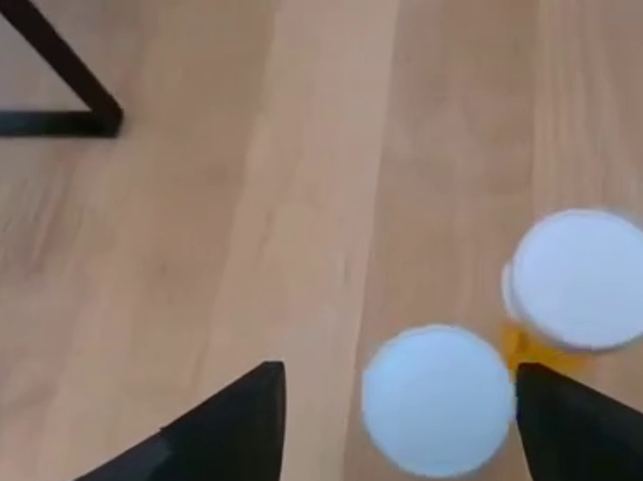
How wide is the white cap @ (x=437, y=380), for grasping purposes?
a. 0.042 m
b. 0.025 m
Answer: b.
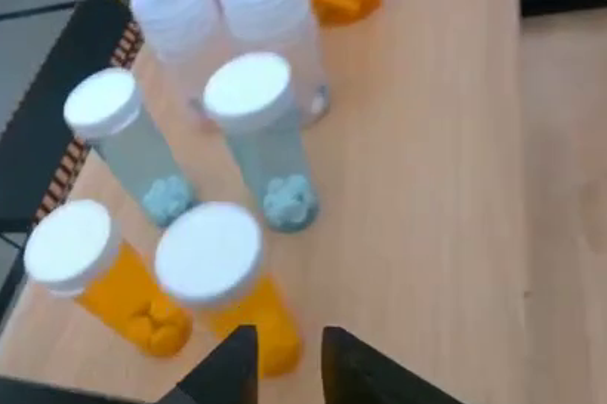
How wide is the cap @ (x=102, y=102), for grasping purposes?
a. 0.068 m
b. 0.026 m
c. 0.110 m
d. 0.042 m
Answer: b.
